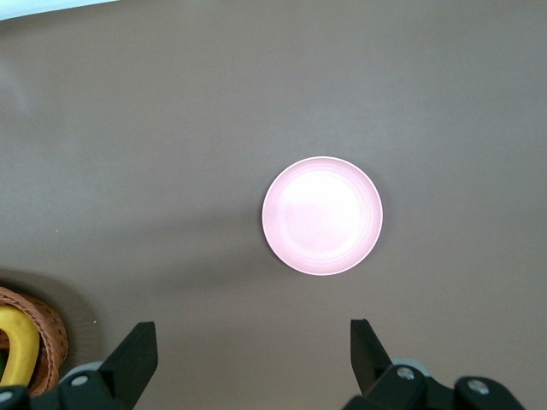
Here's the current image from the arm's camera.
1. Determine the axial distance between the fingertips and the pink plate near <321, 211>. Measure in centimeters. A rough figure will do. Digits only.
40
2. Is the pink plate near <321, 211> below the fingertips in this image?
no
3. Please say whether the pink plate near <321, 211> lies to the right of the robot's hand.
yes
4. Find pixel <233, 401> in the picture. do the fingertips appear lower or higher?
higher
